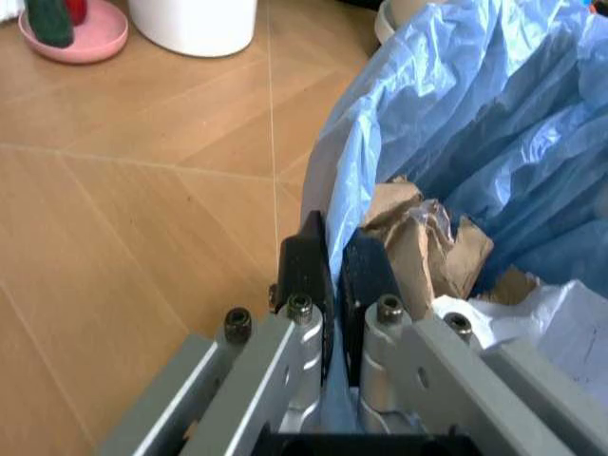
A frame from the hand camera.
When point (355, 369) and the crinkly light-blue bag at pixel (475, 123) are compared by camera distance, the farther is the crinkly light-blue bag at pixel (475, 123).
When point (539, 81) and point (122, 48) are compared by camera distance, the farther is point (122, 48).
When point (95, 137) and point (518, 315) are compared by camera distance, the farther is point (95, 137).
When point (211, 47) and point (464, 174) are compared by camera distance, the farther is point (211, 47).
The actual distance between point (122, 48) and the crinkly light-blue bag at pixel (475, 123) is close to 81 cm.
